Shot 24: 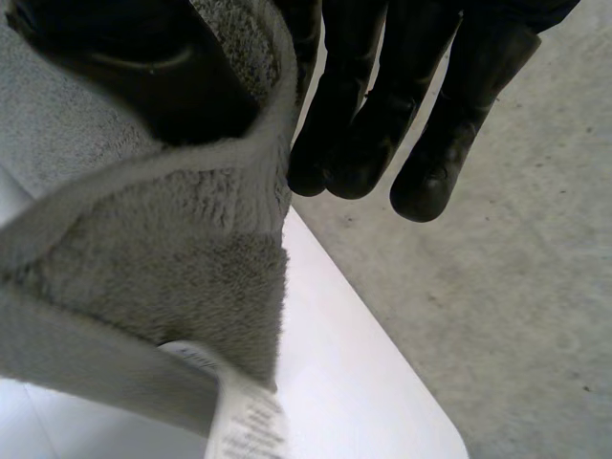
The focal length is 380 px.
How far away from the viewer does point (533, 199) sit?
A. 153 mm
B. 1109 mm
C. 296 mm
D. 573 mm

D

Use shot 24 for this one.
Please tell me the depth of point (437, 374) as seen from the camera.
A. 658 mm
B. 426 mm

A

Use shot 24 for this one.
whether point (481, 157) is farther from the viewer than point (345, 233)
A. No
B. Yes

A

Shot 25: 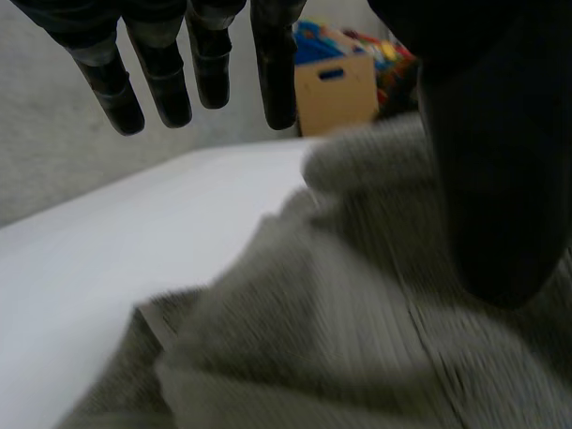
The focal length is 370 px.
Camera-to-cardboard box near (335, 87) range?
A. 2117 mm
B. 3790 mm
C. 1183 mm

C

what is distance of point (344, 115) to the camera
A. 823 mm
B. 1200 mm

B

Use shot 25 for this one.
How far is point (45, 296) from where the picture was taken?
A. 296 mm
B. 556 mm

A

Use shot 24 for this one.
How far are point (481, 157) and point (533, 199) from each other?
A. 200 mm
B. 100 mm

B

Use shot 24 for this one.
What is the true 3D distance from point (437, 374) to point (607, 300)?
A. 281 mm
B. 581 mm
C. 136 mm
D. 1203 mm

A

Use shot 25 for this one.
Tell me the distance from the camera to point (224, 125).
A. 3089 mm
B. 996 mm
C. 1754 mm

B

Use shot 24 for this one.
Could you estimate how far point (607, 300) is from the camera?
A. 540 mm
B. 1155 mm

A

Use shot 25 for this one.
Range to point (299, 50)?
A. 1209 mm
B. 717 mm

A

